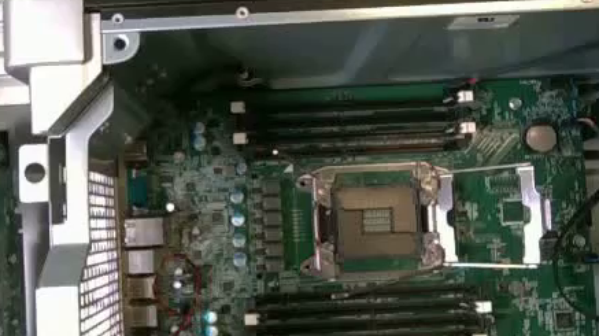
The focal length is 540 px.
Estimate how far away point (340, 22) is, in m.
0.22
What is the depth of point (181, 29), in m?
0.22
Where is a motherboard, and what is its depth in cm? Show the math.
Location: (361, 239)
Endpoints: (158, 304), (557, 291)
Span in the image = √((557 − 158)² + (304 − 291)²) = 399 px
True span ≈ 26.4 cm
Distance = focal length × true span / span in the image = 540 × 26.4 / 399 = 35.7 cm
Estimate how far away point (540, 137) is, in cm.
35.7
